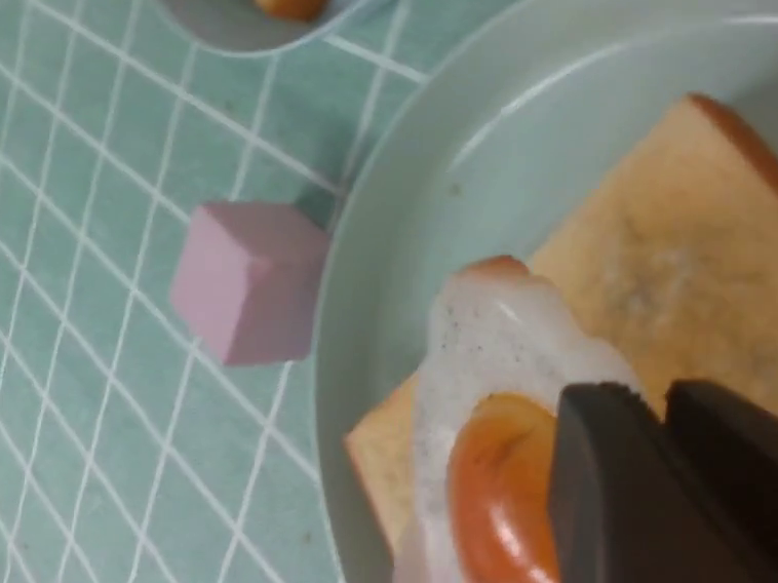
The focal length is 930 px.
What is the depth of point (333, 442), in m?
0.250
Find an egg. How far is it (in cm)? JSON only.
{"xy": [512, 350], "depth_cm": 13.4}
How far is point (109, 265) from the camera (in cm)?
38.6
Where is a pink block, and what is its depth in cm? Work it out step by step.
Position in the image: (257, 247)
Edges: (232, 364), (261, 203)
Apparent size = sqrt((261 - 232)**2 + (364 - 203)**2) = 164 px
Actual size ~ 4.7 cm
Distance = focal length * actual size / apparent size = 930 * 4.7 / 164 = 26.7 cm
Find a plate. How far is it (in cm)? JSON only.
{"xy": [759, 20], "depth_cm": 17.6}
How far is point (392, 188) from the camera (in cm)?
23.9
